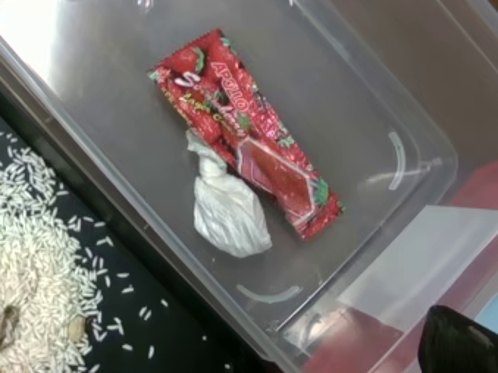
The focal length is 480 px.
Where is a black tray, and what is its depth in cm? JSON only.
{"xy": [207, 372], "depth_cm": 27.8}
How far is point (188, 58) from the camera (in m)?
0.280
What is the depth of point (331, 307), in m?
0.287
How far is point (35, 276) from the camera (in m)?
0.265
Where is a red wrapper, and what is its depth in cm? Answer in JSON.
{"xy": [203, 80], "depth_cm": 27.9}
